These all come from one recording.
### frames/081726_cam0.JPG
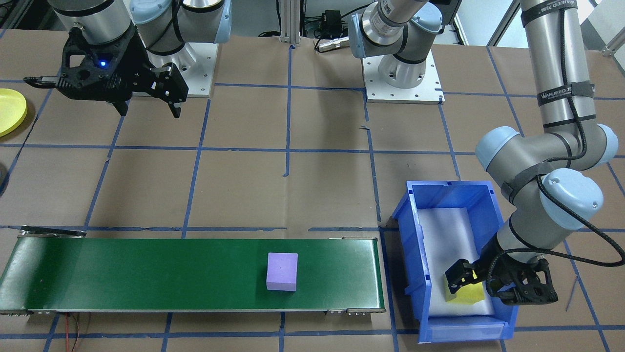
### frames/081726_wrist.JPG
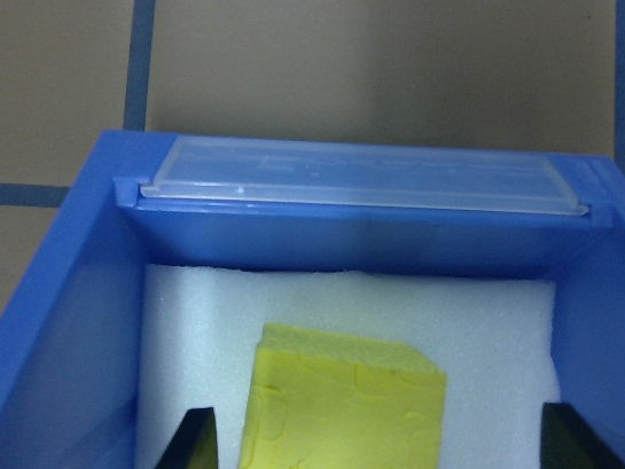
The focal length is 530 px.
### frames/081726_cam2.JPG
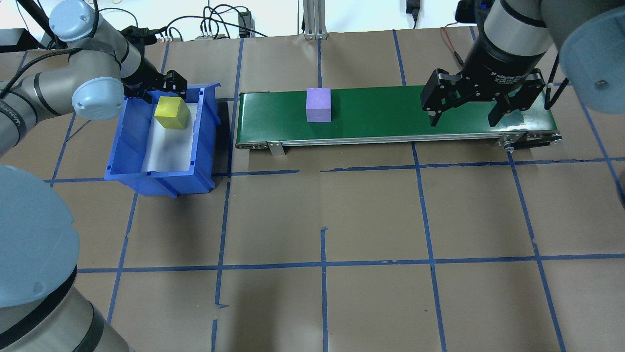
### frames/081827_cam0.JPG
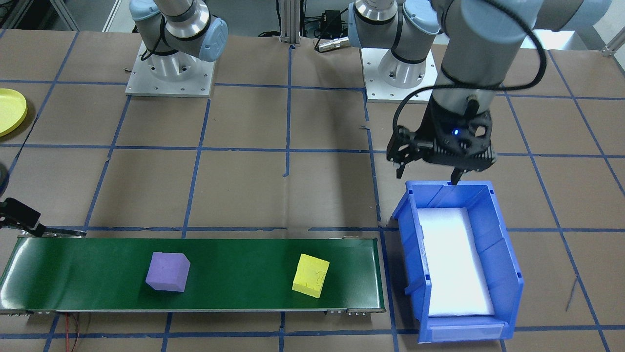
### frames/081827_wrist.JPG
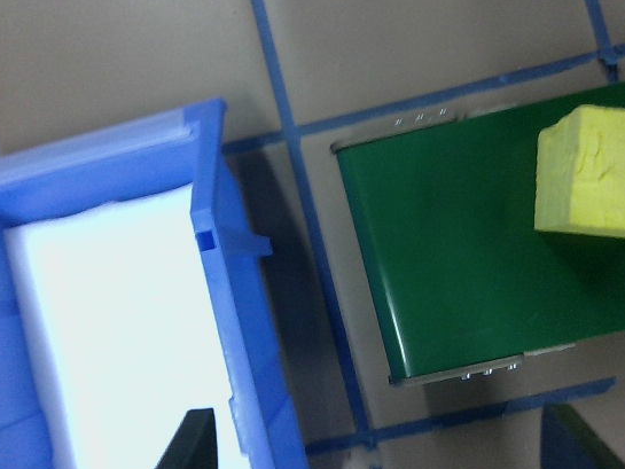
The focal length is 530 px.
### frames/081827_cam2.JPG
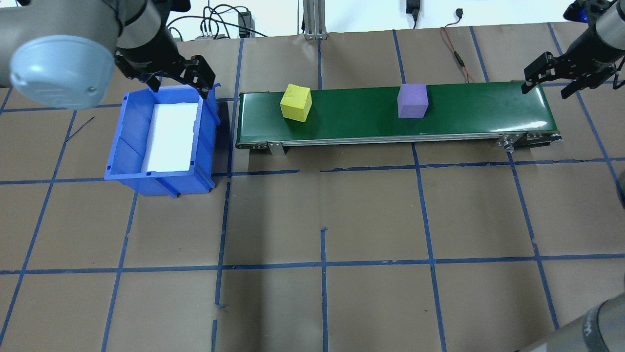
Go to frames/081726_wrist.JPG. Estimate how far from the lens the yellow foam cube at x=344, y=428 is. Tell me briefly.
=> Roughly 15.4 cm from the viewpoint.
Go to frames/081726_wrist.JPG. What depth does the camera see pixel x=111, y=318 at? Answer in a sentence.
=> It's roughly 18.2 cm from the lens.
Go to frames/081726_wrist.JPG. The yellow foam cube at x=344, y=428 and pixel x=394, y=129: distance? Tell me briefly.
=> Roughly 14.9 cm in a straight line.
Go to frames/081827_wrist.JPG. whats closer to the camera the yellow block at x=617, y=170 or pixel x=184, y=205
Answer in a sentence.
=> The yellow block at x=617, y=170 is in front.
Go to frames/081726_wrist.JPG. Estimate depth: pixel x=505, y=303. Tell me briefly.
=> About 21.5 cm.
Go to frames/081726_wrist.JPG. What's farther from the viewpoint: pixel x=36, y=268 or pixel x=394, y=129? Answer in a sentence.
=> Pixel x=394, y=129 lies farther out.
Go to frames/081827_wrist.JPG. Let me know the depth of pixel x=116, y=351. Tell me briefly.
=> Approximately 37.6 cm.
